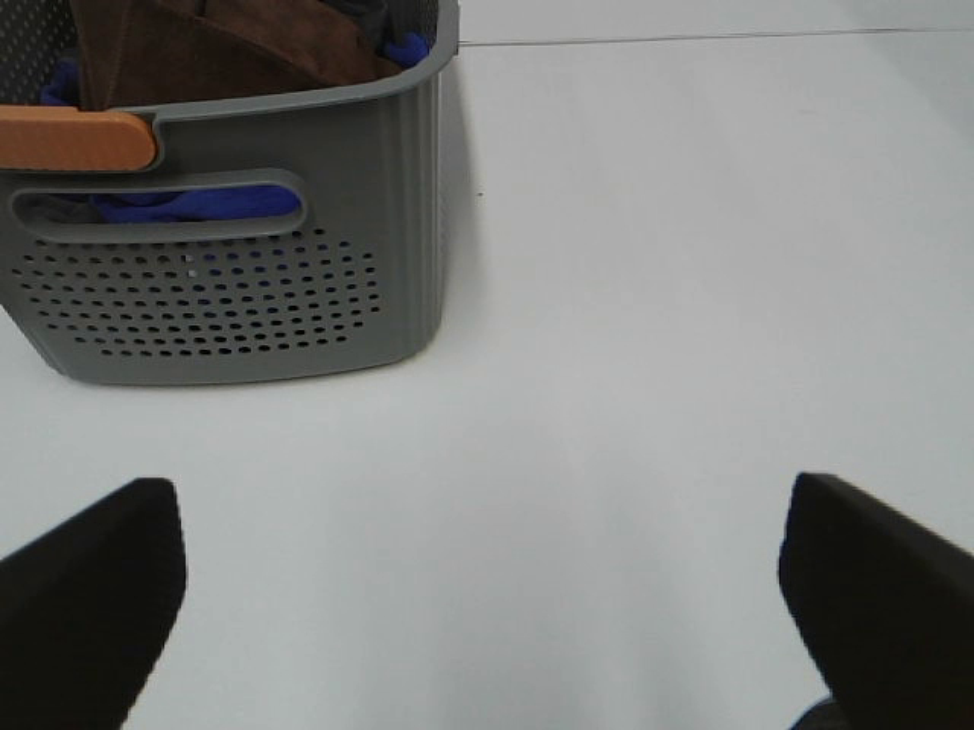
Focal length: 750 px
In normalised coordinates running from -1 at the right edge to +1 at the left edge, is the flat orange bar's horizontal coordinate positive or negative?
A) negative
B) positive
B
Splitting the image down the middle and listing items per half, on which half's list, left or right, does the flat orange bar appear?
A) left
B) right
A
